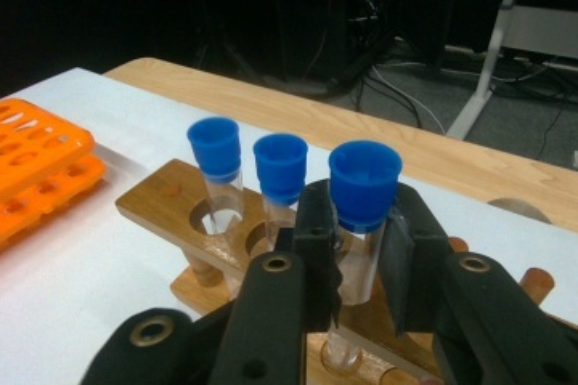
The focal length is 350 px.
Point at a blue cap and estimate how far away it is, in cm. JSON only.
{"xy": [280, 148], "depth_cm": 10.9}
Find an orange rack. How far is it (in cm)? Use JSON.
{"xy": [40, 167], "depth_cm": 23.7}
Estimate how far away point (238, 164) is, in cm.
12.1
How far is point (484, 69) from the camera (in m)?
1.42
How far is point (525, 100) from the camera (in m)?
1.52
